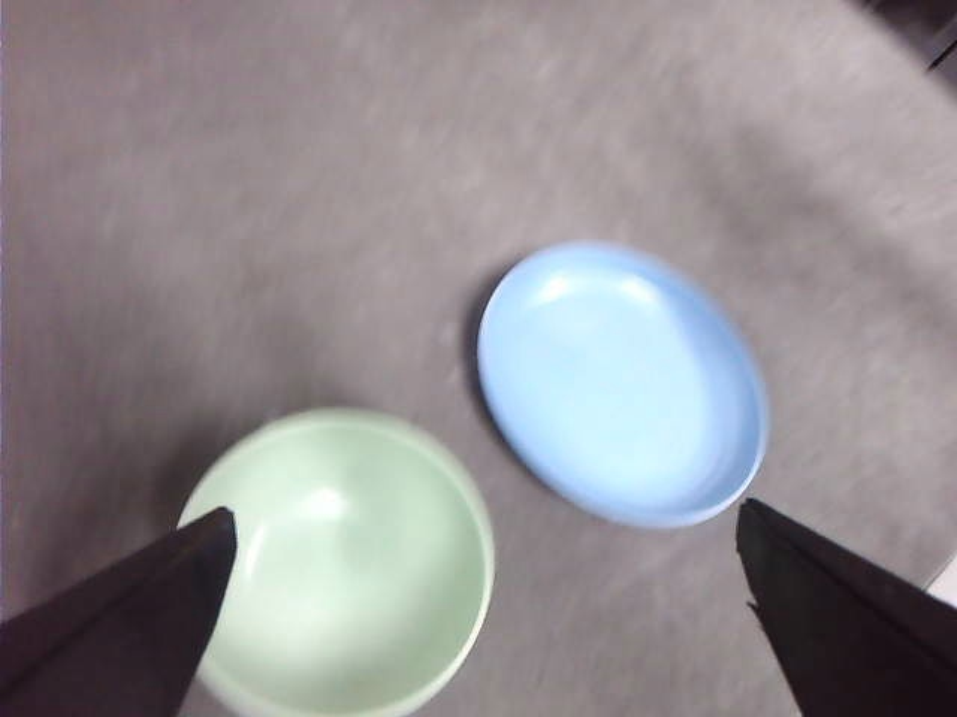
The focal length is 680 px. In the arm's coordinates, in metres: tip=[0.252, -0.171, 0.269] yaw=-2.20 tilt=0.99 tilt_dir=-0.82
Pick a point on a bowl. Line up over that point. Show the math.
Bowl: at (341, 559)
Spot straight below the gripper: (357, 701)
Gap right in the image ~ -0.014 m
Gap up in the image ~ 0.067 m
Image right, in the arm's axes = (cos(yaw), sin(yaw)) = (cos(-2.20), sin(-2.20)) = (-0.589, -0.808)
Image up, in the arm's axes = (-sin(yaw), cos(yaw)) = (0.808, -0.589)
Move = gap right * image right + gap up * image up = -0.014 * (-0.589, -0.808) + 0.067 * (0.808, -0.589) = (0.062, -0.028) m
Goal = tip + move = (0.252, -0.171) + (0.062, -0.028) = (0.314, -0.199) m
Distance to move = sqrt(0.062**2 + (-0.028)**2) = 0.068 m
Lined up before the move (within 0.02 m)? 0.068 >= 0.02, so no
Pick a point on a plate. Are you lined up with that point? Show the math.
Plate: at (621, 381)
Spot straight below the gripper: (357, 701)
Gap right in the image ~ 0.154 m
Gap up in the image ~ 0.198 m
Image right, in the arm's axes = (cos(yaw), sin(yaw)) = (cos(-2.20), sin(-2.20)) = (-0.589, -0.808)
Image up, in the arm's axes = (-sin(yaw), cos(yaw)) = (0.808, -0.589)
Move = gap right * image right + gap up * image up = 0.154 * (-0.589, -0.808) + 0.198 * (0.808, -0.589) = (0.069, -0.241) m
Goal = tip + move = (0.252, -0.171) + (0.069, -0.241) = (0.321, -0.412) m
Distance to move = sqrt(0.069**2 + (-0.241)**2) = 0.251 m
Lined up (within 0.02 m)? 0.251 >= 0.02, so no
